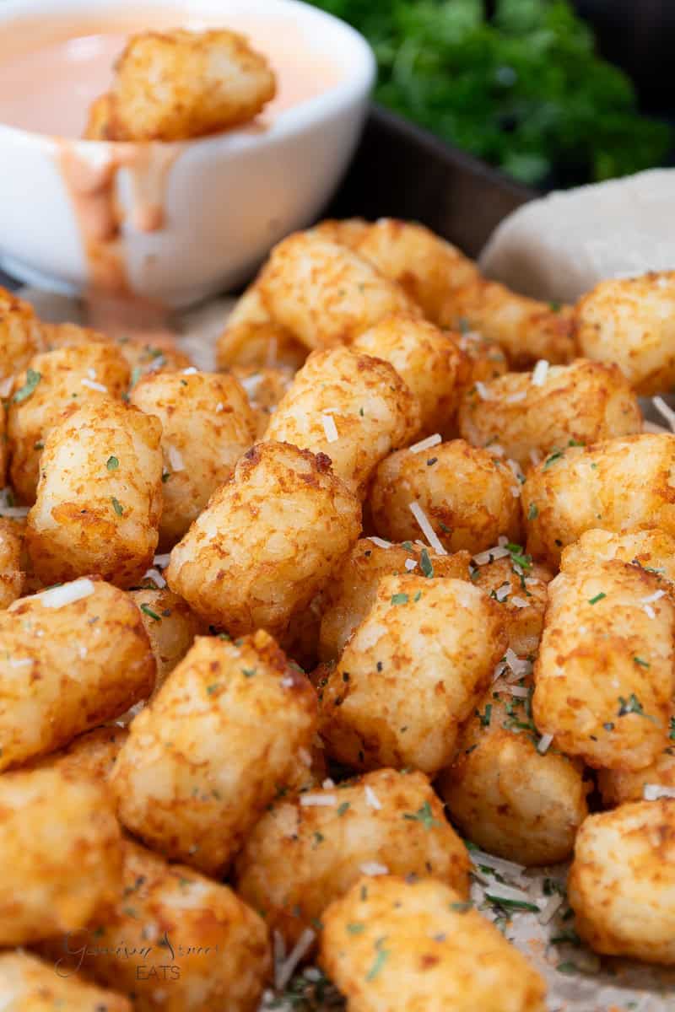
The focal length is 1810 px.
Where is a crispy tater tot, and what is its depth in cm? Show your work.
Location: (213, 749)
Opposite edges: (155, 848), (277, 646)
Size in the image = √((277 - 155)² + (848 - 646)²) = 236 px
Real size ≈ 2.9 cm
Distance from the camera = focal length · real size / size in the image = 1810 · 2.9 / 236 = 22.2 cm
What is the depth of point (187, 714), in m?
0.22
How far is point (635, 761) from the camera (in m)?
0.23
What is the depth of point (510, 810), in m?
0.24
